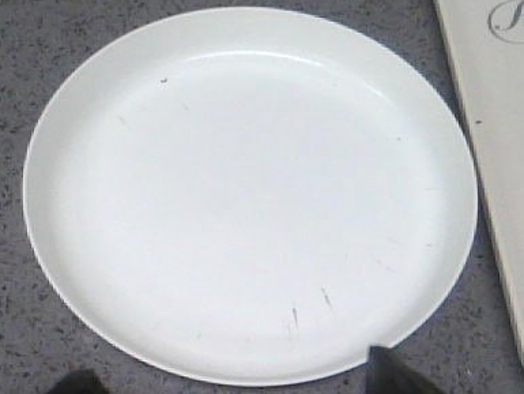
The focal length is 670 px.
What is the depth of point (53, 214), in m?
0.273
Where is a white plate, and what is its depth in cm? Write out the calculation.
Location: (251, 184)
Edges: (23, 197), (475, 197)
Apparent size = 475 - 23 = 452 px
Real size: about 18.2 cm
Depth = focal length * real size / apparent size = 670 * 18.2 / 452 = 27.0 cm
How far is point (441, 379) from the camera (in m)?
0.253
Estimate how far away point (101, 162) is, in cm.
29.6
